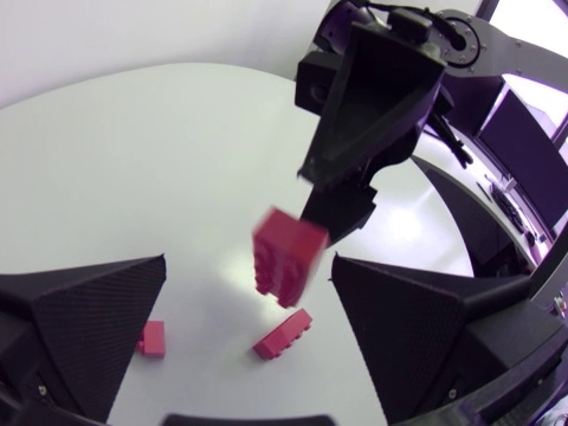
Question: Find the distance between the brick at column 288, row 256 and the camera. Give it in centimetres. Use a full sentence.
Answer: The brick at column 288, row 256 sits 11.7 centimetres from the camera.

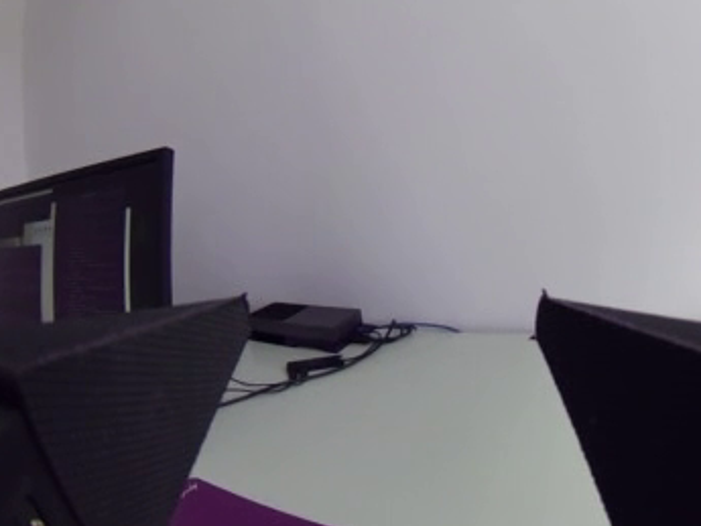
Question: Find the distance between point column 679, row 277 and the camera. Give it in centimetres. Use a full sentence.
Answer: Point column 679, row 277 sits 68.3 centimetres from the camera.

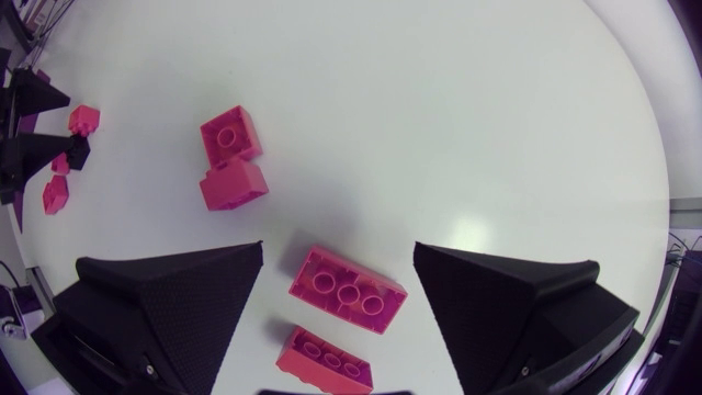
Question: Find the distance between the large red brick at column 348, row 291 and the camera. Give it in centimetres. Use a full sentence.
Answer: The large red brick at column 348, row 291 sits 13.8 centimetres from the camera.

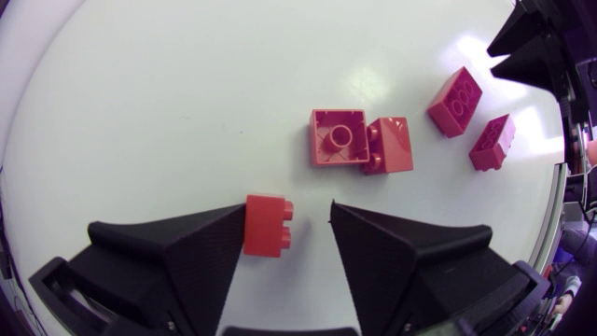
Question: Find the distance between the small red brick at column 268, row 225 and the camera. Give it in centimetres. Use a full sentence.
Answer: The small red brick at column 268, row 225 sits 11.4 centimetres from the camera.

